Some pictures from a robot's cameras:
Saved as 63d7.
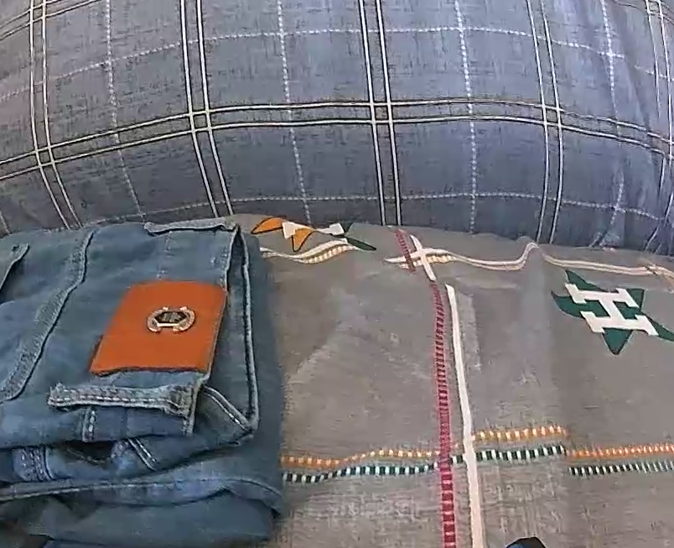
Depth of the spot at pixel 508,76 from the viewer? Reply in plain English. It's roughly 0.436 m from the lens.
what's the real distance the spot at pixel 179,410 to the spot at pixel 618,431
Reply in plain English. Just about 0.216 m.
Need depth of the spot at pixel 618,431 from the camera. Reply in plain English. Its depth is about 0.232 m.
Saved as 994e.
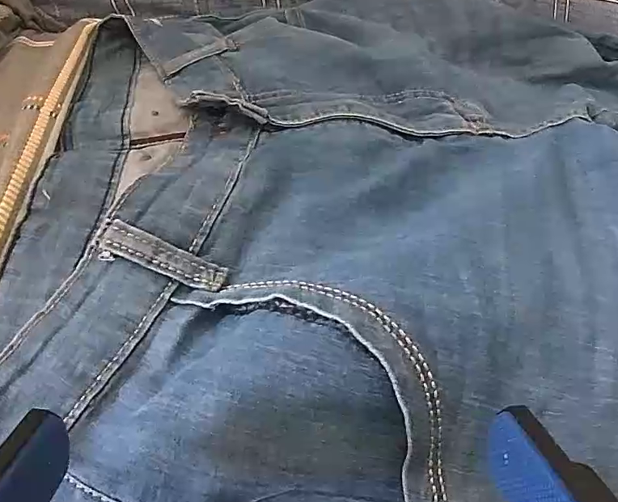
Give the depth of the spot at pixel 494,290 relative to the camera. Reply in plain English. Close to 0.177 m.
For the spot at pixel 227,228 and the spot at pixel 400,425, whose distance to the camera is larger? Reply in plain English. The spot at pixel 227,228, by depth.
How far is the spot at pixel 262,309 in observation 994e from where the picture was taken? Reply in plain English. About 0.159 m.
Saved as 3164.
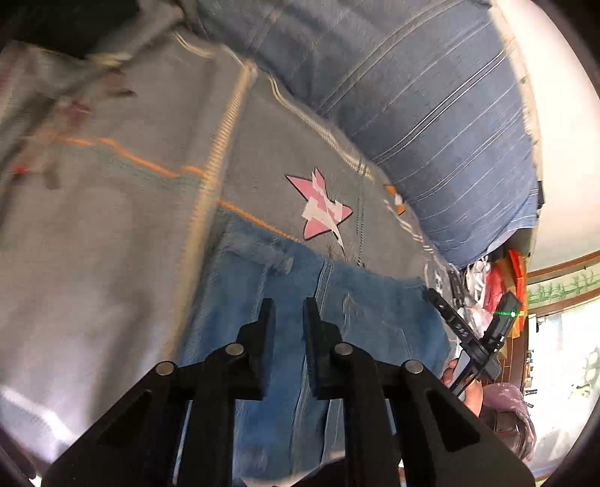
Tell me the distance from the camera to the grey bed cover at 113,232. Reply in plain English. Roughly 0.125 m.
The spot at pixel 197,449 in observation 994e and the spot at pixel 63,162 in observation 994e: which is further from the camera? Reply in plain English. My answer is the spot at pixel 63,162 in observation 994e.
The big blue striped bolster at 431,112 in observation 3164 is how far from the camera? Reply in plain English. It's roughly 0.282 m from the lens.
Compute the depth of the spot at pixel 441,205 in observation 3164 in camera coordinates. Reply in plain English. Close to 0.431 m.
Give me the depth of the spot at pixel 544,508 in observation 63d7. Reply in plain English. It's about 0.175 m away.
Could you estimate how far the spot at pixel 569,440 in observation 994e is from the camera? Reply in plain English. 0.147 m.
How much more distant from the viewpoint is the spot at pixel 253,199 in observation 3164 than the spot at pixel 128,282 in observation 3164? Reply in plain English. Depth difference is 0.085 m.
